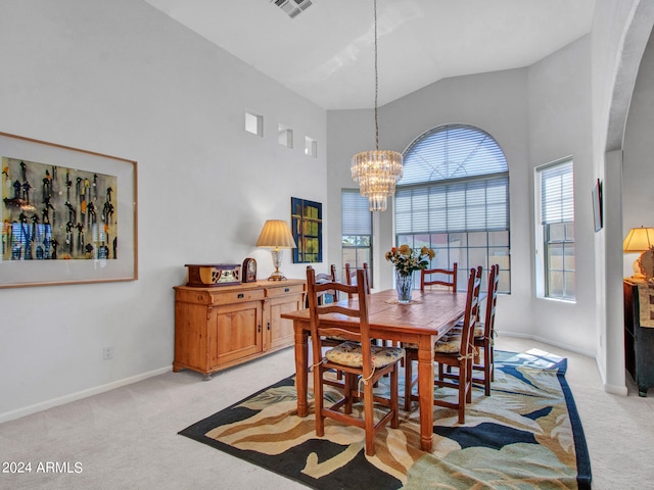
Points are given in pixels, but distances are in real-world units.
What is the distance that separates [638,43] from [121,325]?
14.0ft

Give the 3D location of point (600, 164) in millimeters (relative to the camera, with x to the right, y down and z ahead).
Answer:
(2558, -751, 3367)

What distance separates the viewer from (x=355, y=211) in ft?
20.2

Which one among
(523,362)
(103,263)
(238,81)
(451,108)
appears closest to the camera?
(103,263)

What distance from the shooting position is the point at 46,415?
2680 mm

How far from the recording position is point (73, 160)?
9.87ft

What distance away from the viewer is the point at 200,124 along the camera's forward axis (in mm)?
4066

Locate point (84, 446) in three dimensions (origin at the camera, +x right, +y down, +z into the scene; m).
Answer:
(-1.52, 1.27, 2.26)

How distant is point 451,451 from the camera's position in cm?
215

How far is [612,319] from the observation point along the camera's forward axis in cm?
303

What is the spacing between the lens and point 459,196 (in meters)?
5.55

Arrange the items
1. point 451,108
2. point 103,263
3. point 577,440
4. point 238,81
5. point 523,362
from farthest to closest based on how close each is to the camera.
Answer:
point 451,108, point 238,81, point 523,362, point 103,263, point 577,440

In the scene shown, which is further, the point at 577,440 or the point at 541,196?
the point at 541,196

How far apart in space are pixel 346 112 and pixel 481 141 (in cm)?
225

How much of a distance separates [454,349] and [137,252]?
2.93m

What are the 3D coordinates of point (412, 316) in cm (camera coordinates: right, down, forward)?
(59, 50, 249)

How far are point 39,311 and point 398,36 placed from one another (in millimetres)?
4703

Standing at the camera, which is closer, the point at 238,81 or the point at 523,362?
the point at 523,362

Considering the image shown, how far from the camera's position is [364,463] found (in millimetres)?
2037

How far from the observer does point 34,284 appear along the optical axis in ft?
9.06

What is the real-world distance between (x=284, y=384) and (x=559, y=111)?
182 inches

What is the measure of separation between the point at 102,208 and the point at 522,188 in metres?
5.05

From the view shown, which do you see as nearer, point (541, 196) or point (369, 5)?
point (369, 5)
